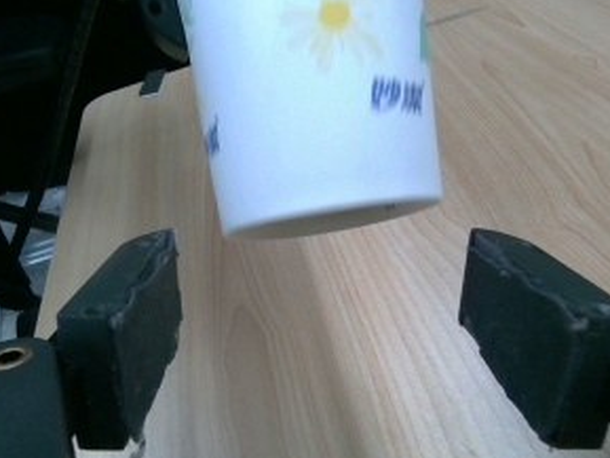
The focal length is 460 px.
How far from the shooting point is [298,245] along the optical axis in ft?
0.89

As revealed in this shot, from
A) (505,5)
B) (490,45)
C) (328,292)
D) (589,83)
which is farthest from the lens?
(505,5)

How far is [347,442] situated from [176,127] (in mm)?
301

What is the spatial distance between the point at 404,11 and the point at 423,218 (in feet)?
0.61

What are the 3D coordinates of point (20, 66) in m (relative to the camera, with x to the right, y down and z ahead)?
(-0.191, -0.109, 0.299)

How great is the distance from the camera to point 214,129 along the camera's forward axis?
96 millimetres

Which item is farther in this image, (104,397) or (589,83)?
(589,83)

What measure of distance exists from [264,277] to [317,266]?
3.1cm

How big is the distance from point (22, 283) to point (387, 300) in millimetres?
369

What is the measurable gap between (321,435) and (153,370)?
13.5 cm

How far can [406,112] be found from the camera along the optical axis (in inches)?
3.63

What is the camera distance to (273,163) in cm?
8.8

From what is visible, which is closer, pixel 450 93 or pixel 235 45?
pixel 235 45

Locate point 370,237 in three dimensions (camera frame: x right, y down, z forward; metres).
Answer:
(0.037, 0.005, 0.267)

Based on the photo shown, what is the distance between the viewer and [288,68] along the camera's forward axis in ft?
0.29

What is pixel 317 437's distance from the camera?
0.638 feet

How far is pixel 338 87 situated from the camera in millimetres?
87

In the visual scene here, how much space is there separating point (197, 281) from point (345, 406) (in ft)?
0.38

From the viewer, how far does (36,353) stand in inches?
2.53

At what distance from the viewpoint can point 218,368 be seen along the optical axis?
22.6 cm

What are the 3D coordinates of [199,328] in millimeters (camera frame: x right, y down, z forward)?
(-57, 54, 245)

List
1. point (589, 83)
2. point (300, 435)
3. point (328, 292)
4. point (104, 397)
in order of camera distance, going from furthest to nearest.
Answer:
point (589, 83), point (328, 292), point (300, 435), point (104, 397)

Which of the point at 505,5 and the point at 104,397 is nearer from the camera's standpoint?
the point at 104,397
